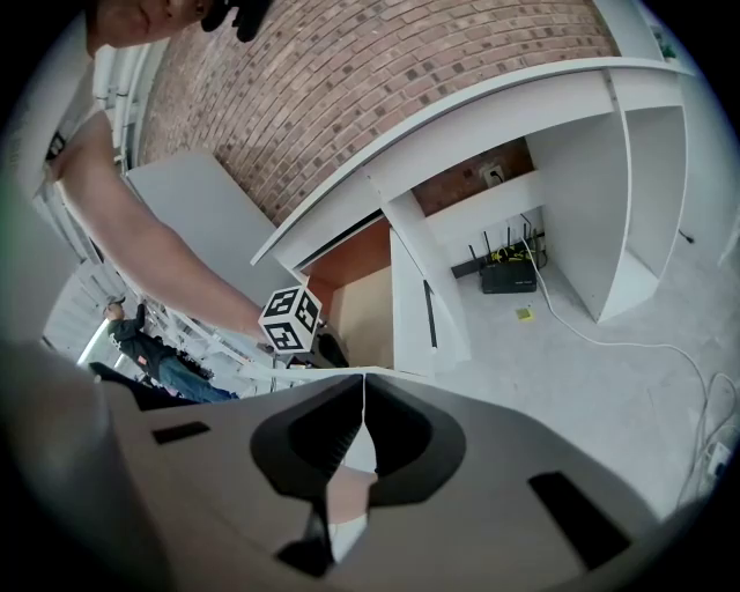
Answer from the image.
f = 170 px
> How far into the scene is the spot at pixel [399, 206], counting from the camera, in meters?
0.361
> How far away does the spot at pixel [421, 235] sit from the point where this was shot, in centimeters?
47.3
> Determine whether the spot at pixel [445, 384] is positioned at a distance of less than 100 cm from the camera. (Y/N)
Y
